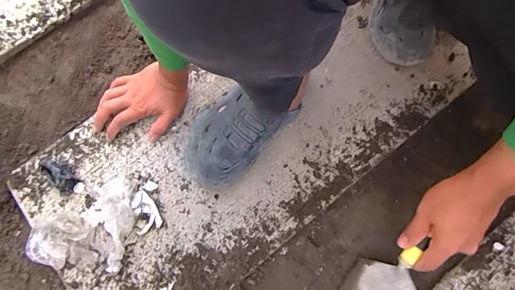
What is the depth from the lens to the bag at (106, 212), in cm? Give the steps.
Edges: (30, 259), (157, 185)
True span parallel to the image plane ≈ 24.4 cm
Span in the image = √((157 − 30)² + (259 − 185)²) = 147 px
Focal length ≈ 340 px
Distance from the camera = focal length × true span / span in the image = 340 × 24.4 / 147 = 56.4 cm
